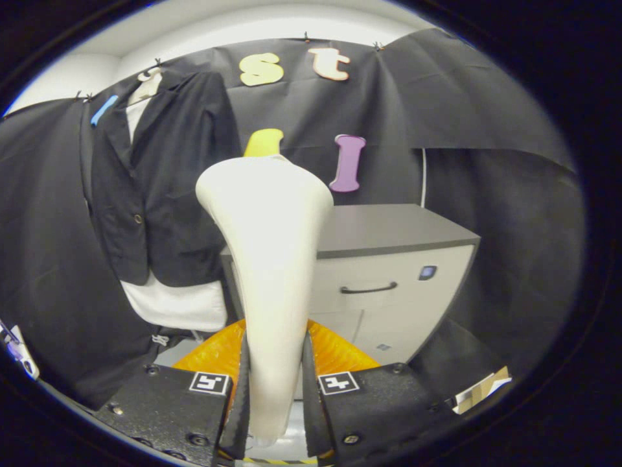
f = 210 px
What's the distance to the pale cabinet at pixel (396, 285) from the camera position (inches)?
14.6
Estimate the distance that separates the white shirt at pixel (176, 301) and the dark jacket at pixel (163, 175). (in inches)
14.2
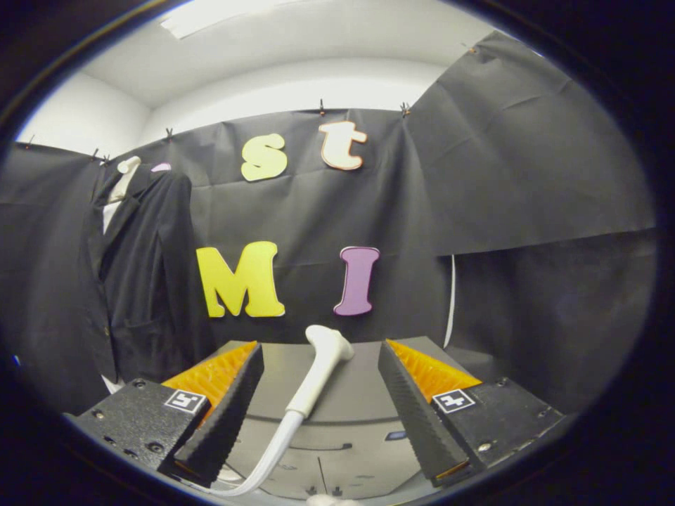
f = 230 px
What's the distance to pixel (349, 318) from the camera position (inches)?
33.3
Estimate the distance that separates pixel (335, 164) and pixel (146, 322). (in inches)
33.6
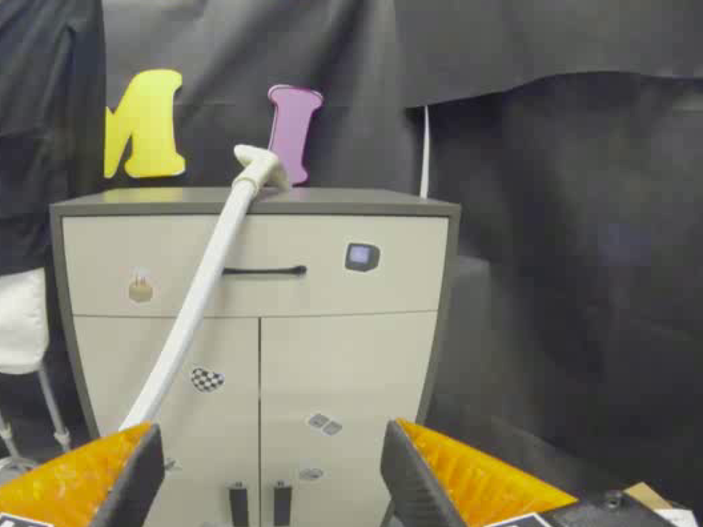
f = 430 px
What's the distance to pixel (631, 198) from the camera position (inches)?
24.5
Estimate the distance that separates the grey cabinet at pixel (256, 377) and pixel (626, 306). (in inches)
25.5
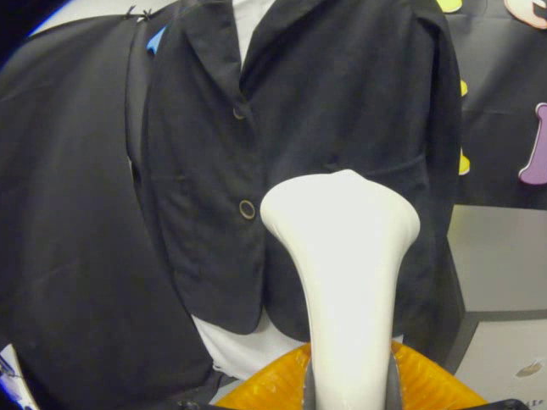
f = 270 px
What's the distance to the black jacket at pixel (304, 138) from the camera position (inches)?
10.6
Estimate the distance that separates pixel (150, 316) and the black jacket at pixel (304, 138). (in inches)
41.1
